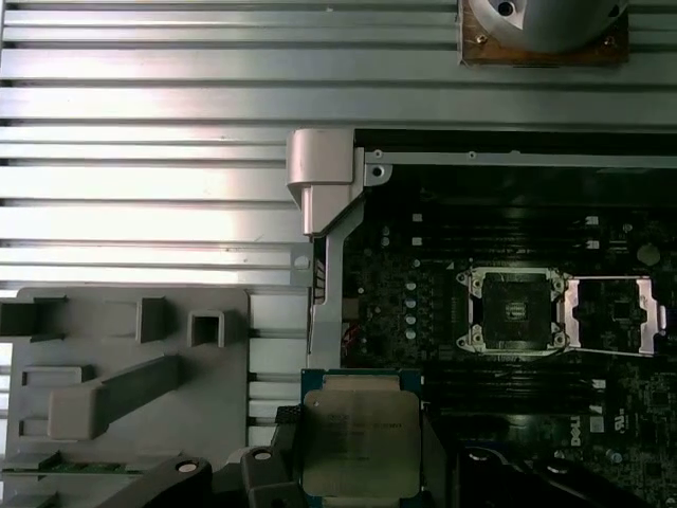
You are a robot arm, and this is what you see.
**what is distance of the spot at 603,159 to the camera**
roughly 21.9 cm

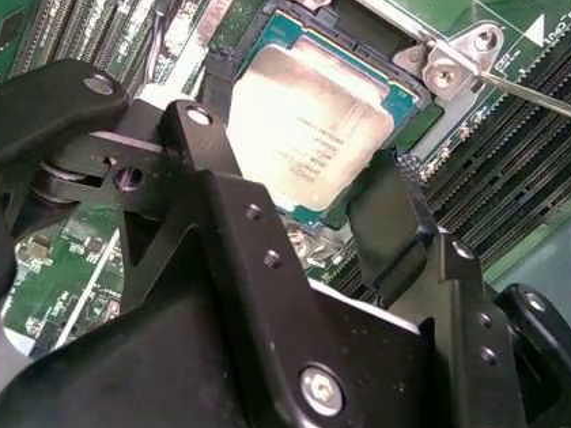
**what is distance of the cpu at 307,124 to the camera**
roughly 14.6 cm

